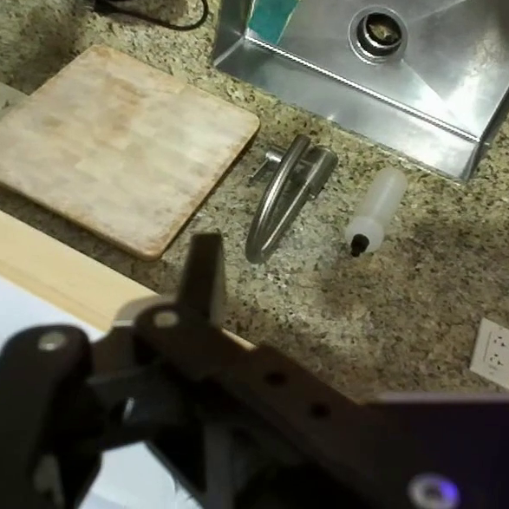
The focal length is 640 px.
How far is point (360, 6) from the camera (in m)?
1.176
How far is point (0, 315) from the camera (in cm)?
65.5
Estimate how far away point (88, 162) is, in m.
1.067
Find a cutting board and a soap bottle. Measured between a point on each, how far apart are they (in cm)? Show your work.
Cutting board: pixel (116, 147), depth ≈ 109.8 cm
Soap bottle: pixel (378, 204), depth ≈ 108.2 cm
Gap in the image plane ≈ 46.0 cm
Depth gap = 109.8 − 108.2 = 1.6 cm
Distance = √(gap in the image plane² + depth gap²) = √(46.0² + 1.6²) = 46.0 cm
